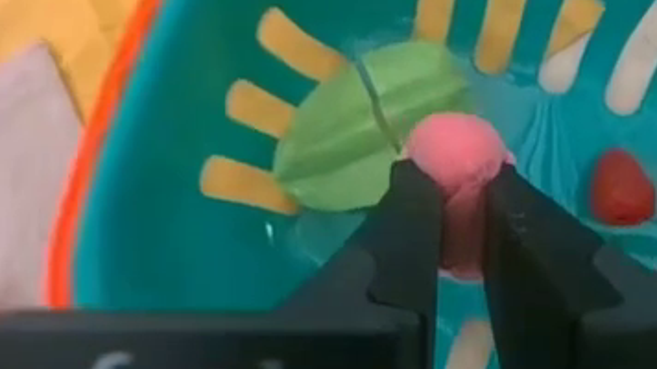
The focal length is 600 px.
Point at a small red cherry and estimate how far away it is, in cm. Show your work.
Position in the image: (621, 189)
Endpoints: (622, 150), (622, 226)
Apparent size = 226 - 150 = 76 px
Actual size ~ 2.7 cm
Distance from the camera = focal length * actual size / apparent size = 600 * 2.7 / 76 = 21.3 cm
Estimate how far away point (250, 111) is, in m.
0.209
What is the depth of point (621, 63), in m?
0.229
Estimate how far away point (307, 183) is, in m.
0.214
